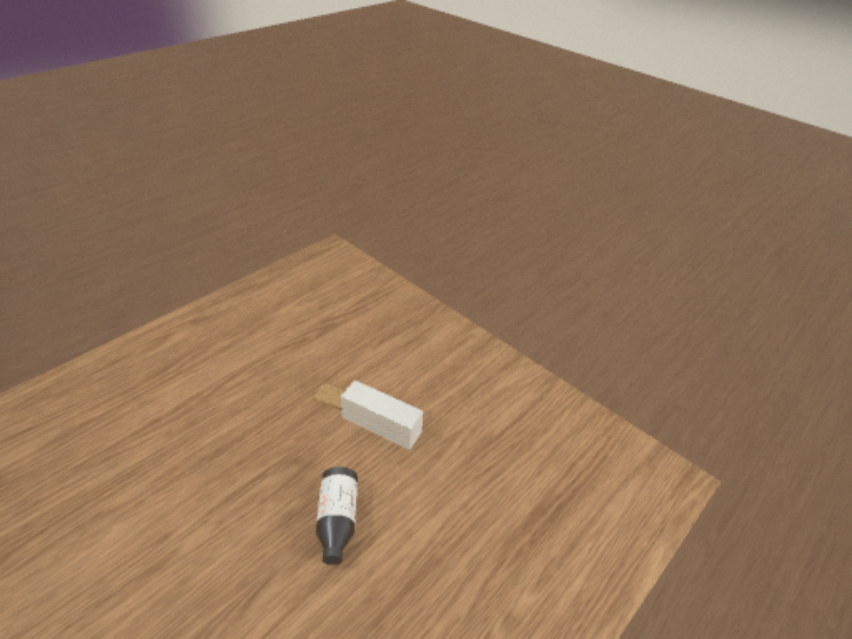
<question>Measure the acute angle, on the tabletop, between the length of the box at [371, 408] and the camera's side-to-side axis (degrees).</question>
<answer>28</answer>
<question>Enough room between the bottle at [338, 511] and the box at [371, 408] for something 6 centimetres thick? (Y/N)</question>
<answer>Y.</answer>
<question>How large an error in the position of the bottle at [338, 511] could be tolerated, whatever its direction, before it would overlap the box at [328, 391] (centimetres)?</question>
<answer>16</answer>
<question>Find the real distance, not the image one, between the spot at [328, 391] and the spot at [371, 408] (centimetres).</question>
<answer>14</answer>
